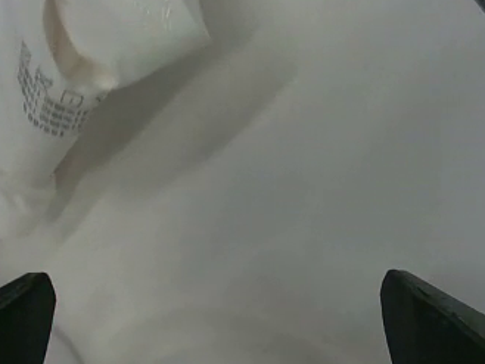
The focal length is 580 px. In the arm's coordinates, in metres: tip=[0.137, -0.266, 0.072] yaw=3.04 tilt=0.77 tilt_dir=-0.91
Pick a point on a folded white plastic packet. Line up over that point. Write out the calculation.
Folded white plastic packet: pixel (28, 22)
Spot straight below the gripper: (310, 225)
Offset right in the picture ≈ -0.047 m
Offset up in the picture ≈ 0.066 m
Picture right, in the arm's axes = (cos(yaw), sin(yaw)) = (cos(3.04), sin(3.04)) = (-0.995, 0.101)
Picture up, in the arm's axes = (-sin(yaw), cos(yaw)) = (-0.101, -0.995)
Move = offset right · picture right + offset up · picture up = -0.047 · (-0.995, 0.101) + 0.066 · (-0.101, -0.995) = (0.040, -0.070) m
New position = tip + move = (0.137, -0.266) + (0.040, -0.070) = (0.177, -0.336) m
Length of the move = √(0.040² + (-0.070)²) = 0.081 m
Lined up to begin with (within 0.02 m)? 0.081 ≥ 0.02, so no
